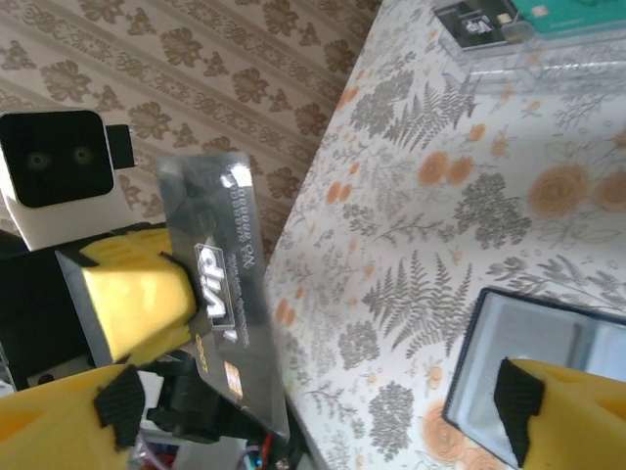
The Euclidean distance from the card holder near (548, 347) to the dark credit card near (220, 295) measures 20.9 centimeters.
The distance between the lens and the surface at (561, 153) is 28.0 centimeters.
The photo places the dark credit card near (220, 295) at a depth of 11.7 centimeters.
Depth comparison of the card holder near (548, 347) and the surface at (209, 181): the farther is the card holder near (548, 347).
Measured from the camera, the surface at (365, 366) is 38.4 centimeters away.
